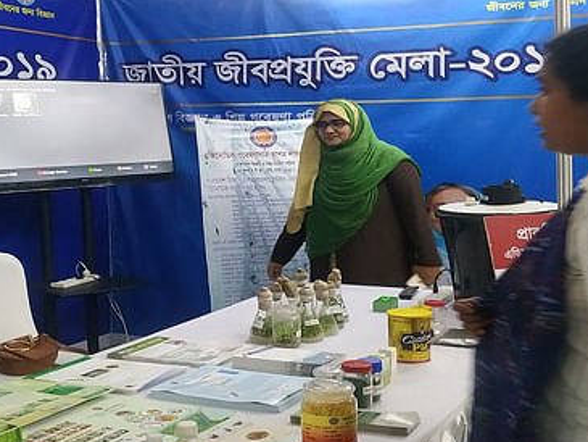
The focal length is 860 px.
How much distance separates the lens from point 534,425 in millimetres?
1256

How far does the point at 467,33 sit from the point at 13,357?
10.8ft

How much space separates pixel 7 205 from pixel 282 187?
158cm

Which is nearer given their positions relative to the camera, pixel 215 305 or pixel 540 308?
pixel 540 308

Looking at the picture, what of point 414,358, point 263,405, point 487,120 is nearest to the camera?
point 263,405

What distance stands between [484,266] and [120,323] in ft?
12.3

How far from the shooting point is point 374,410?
6.10 ft

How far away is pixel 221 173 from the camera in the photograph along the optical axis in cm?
525

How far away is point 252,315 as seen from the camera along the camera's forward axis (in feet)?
9.69

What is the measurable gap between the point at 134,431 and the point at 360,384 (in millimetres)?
484

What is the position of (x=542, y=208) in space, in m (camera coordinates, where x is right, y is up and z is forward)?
(0.69, 0.03, 2.39)

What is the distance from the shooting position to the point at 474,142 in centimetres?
480

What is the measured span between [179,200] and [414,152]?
1558 mm

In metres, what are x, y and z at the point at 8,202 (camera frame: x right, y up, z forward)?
(-1.57, 0.10, 4.79)

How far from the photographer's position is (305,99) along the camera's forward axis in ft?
17.1

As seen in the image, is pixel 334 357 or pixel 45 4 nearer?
pixel 334 357

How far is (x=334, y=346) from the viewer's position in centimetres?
247

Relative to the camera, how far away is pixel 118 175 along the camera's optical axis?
4.97 metres

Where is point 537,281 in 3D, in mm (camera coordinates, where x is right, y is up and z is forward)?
(346, -86, 1226)

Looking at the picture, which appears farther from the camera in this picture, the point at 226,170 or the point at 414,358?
the point at 226,170

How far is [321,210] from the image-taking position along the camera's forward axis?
147 inches

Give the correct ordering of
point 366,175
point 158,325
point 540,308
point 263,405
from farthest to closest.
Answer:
point 158,325, point 366,175, point 263,405, point 540,308

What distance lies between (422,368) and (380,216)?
1.48m
